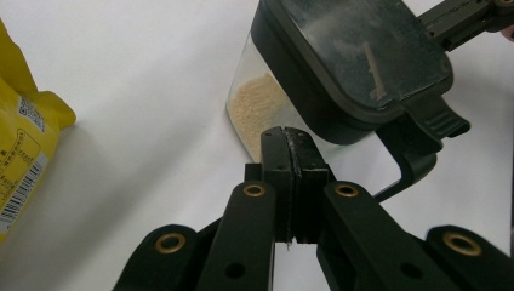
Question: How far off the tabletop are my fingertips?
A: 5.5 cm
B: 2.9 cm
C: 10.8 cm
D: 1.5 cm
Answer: A: 5.5 cm

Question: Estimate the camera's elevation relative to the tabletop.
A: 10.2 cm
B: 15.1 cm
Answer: B: 15.1 cm

